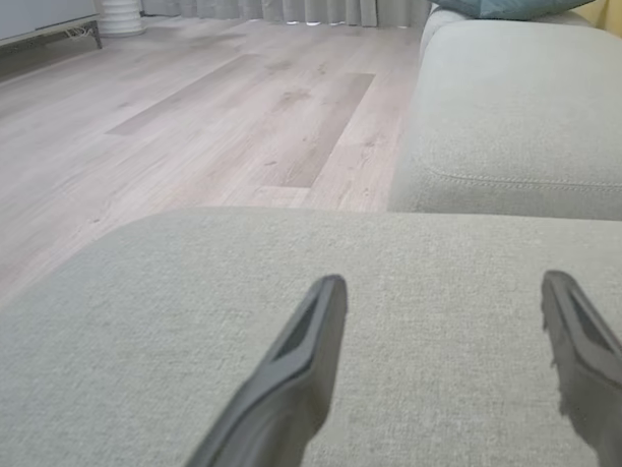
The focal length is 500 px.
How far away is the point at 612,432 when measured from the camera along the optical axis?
6.4 cm

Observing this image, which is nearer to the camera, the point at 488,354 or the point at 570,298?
the point at 570,298

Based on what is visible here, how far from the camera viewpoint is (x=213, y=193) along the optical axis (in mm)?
1320

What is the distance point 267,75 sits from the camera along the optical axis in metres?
2.326

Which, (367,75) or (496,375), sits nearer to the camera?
(496,375)

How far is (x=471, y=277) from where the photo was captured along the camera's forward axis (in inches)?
12.14

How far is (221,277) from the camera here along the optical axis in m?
0.347

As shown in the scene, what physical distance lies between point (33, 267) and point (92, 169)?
0.472 meters

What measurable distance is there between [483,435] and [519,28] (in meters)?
1.258

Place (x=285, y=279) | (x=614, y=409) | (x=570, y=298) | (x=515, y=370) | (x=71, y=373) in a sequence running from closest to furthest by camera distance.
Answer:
1. (x=614, y=409)
2. (x=570, y=298)
3. (x=515, y=370)
4. (x=71, y=373)
5. (x=285, y=279)

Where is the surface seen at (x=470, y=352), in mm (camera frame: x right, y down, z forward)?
(81, 62, 247)

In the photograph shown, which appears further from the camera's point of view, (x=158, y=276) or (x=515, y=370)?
(x=158, y=276)

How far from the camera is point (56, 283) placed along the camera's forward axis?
1.258 feet

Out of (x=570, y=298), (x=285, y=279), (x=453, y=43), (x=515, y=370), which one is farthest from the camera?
(x=453, y=43)

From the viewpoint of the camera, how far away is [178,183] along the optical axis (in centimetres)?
138.5

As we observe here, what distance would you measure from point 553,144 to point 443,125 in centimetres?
15.2

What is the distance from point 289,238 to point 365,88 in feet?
6.066

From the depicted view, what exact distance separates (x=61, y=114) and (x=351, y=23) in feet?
7.295

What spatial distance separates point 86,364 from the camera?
293mm

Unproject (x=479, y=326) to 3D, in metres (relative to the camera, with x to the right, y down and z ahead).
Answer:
(0.092, 0.052, 0.263)

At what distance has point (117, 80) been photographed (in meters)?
2.332

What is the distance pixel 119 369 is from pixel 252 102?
180.5 centimetres

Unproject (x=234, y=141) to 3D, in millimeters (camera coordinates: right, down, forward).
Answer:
(-223, -280, 1631)
